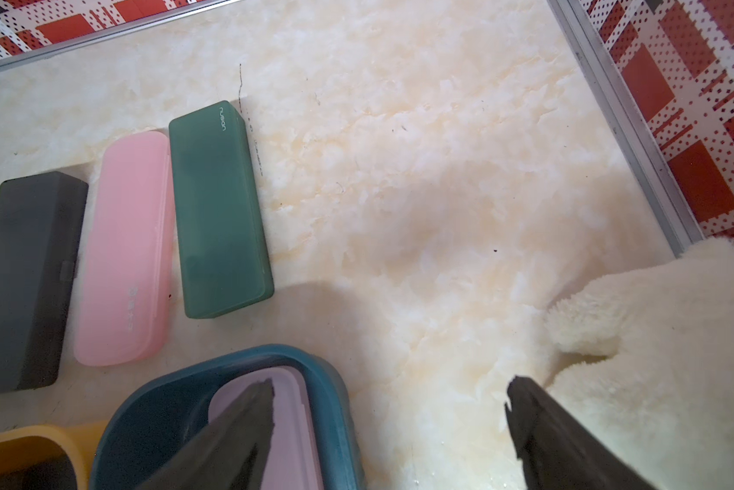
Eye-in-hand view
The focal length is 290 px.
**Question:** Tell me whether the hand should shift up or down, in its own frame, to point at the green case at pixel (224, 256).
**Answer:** down

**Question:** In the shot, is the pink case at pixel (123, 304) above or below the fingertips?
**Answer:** above

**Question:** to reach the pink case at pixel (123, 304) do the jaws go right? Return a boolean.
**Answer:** false

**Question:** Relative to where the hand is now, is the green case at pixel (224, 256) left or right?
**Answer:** left

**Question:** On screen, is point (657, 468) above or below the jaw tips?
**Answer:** below

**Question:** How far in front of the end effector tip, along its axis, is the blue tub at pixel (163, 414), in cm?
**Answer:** about 8.1 cm

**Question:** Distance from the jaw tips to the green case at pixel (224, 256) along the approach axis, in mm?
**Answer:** about 170 mm

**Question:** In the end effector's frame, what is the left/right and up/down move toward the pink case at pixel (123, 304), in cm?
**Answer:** left 25.2 cm; down 8.4 cm

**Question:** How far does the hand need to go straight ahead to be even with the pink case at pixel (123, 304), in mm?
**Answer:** about 154 mm

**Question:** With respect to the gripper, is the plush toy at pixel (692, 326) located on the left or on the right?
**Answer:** right

